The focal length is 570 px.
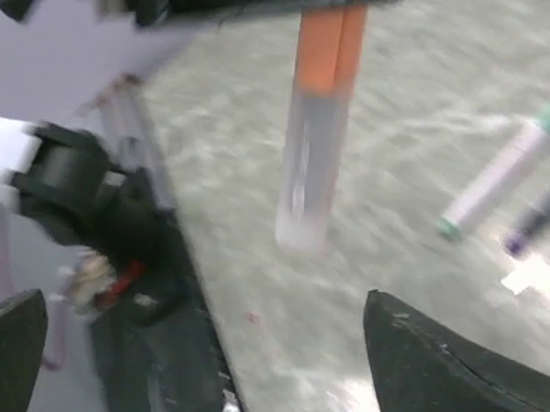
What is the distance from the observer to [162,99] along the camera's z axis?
69.3cm

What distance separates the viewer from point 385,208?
43.9cm

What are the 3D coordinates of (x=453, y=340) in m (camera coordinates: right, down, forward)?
(0.033, 0.025, 0.107)

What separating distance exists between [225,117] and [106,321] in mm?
243

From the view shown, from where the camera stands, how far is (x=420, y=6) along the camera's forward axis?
0.535m

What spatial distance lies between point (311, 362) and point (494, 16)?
0.314 meters

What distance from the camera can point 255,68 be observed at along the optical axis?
0.622 metres

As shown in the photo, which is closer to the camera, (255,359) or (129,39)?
(255,359)

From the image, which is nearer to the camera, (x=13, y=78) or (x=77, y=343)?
(x=77, y=343)

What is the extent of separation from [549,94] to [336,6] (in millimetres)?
283

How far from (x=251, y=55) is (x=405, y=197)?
290 millimetres

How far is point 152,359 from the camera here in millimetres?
474

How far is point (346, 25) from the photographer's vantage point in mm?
203

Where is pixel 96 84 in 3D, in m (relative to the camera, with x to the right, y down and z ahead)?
(-0.244, -0.166, 0.764)

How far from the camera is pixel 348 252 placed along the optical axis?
436 mm

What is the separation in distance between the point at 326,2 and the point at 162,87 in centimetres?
54.5

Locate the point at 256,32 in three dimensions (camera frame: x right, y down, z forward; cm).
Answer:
(-2.2, -19.7, 65.7)

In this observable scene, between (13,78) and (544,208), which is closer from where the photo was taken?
(544,208)

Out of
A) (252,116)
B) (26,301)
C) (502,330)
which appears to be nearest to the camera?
(26,301)

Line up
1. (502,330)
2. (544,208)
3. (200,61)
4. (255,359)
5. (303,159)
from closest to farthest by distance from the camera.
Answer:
(303,159) → (502,330) → (544,208) → (255,359) → (200,61)

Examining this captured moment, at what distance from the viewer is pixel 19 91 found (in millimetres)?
727

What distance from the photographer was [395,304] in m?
0.130

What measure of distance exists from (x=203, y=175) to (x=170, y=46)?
0.865ft
